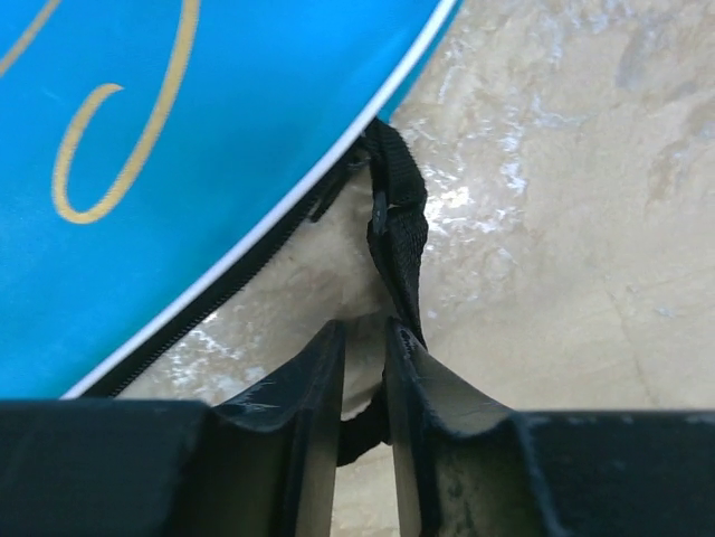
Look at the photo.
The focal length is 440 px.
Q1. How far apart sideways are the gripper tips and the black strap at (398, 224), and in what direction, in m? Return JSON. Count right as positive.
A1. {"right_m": 0.01}

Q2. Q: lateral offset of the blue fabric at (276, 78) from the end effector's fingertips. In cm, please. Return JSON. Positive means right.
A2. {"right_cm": -2}

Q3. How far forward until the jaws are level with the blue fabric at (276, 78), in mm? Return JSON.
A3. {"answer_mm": 20}

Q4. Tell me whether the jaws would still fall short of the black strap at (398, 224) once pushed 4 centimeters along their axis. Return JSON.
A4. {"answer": false}

